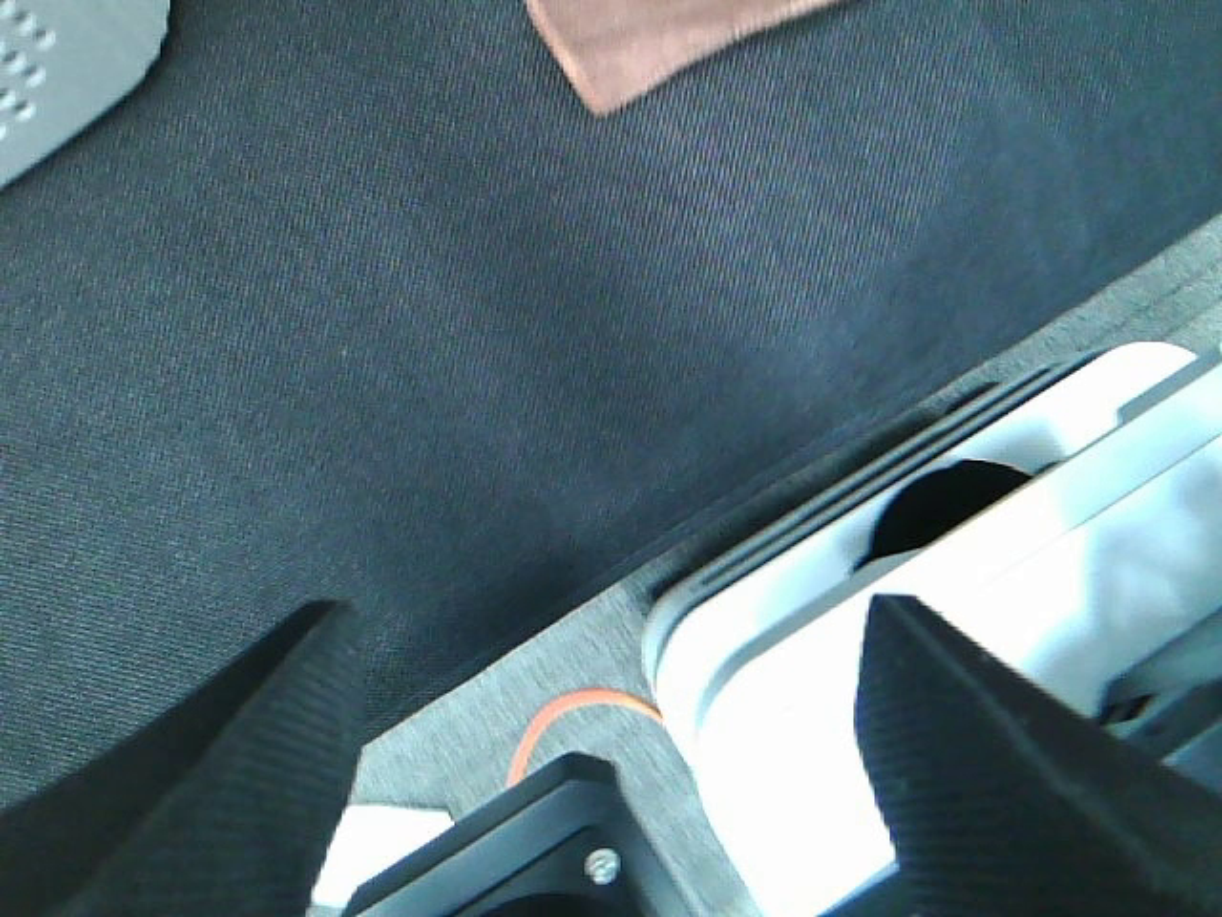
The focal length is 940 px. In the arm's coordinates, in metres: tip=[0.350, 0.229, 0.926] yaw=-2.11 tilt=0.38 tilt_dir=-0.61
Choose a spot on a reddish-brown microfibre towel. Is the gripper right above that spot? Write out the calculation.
Reddish-brown microfibre towel: pixel (617, 48)
Going straight down, the gripper lands at: (576, 521)
Offset right in the picture: about 0.011 m
Offset up in the picture: about 0.159 m
Picture right, in the arm's axes = (cos(yaw), sin(yaw)) = (cos(-2.11), sin(-2.11)) = (-0.513, -0.858)
Picture up, in the arm's axes = (-sin(yaw), cos(yaw)) = (0.858, -0.513)
Move = offset right * picture right + offset up * picture up = 0.011 * (-0.513, -0.858) + 0.159 * (0.858, -0.513) = (0.131, -0.091) m
Goal = tip + move = (0.350, 0.229) + (0.131, -0.091) = (0.481, 0.138) m
Distance to move = sqrt(0.131^2 + (-0.091)^2) = 0.160 m
Lined up (within 0.02 m)? 0.160 >= 0.02, so no
